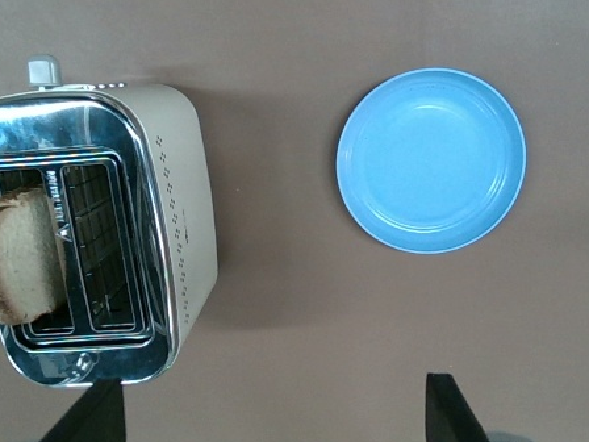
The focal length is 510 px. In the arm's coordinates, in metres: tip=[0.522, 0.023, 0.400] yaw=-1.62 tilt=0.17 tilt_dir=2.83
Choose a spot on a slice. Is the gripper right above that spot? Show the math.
Slice: at (12, 249)
Going straight down, the gripper lands at: (317, 153)
Error right in the picture ≈ -0.220 m
Error up in the picture ≈ -0.029 m
Picture right, in the arm's axes = (cos(yaw), sin(yaw)) = (cos(-1.62), sin(-1.62)) = (-0.049, -0.999)
Picture up, in the arm's axes = (-sin(yaw), cos(yaw)) = (0.999, -0.049)
Move = error right × picture right + error up × picture up = -0.220 × (-0.049, -0.999) + (-0.029) × (0.999, -0.049) = (-0.018, 0.221) m
Target = tip + move = (0.522, 0.023) + (-0.018, 0.221) = (0.504, 0.244) m
Length of the move = √((-0.018)² + 0.221²) = 0.222 m
Lined up (within 0.02 m)? 0.222 ≥ 0.02, so no
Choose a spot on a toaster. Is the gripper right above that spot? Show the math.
Toaster: at (115, 150)
Going straight down, the gripper lands at: (317, 153)
Error right in the picture ≈ -0.145 m
Error up in the picture ≈ 0.039 m
Picture right, in the arm's axes = (cos(yaw), sin(yaw)) = (cos(-1.62), sin(-1.62)) = (-0.049, -0.999)
Picture up, in the arm's axes = (-sin(yaw), cos(yaw)) = (0.999, -0.049)
Move = error right × picture right + error up × picture up = -0.145 × (-0.049, -0.999) + 0.039 × (0.999, -0.049) = (0.046, 0.143) m
Target = tip + move = (0.522, 0.023) + (0.046, 0.143) = (0.568, 0.166) m
Length of the move = √(0.046² + 0.143²) = 0.150 m
Lined up (within 0.02 m)? 0.150 ≥ 0.02, so no
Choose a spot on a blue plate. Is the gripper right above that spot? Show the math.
Blue plate: at (430, 161)
Going straight down, the gripper lands at: (317, 153)
Error right in the picture ≈ 0.123 m
Error up in the picture ≈ -0.009 m
Picture right, in the arm's axes = (cos(yaw), sin(yaw)) = (cos(-1.62), sin(-1.62)) = (-0.049, -0.999)
Picture up, in the arm's axes = (-sin(yaw), cos(yaw)) = (0.999, -0.049)
Move = error right × picture right + error up × picture up = 0.123 × (-0.049, -0.999) + (-0.009) × (0.999, -0.049) = (-0.015, -0.122) m
Target = tip + move = (0.522, 0.023) + (-0.015, -0.122) = (0.507, -0.099) m
Length of the move = √((-0.015)² + (-0.122)²) = 0.123 m
Lined up (within 0.02 m)? 0.123 ≥ 0.02, so no
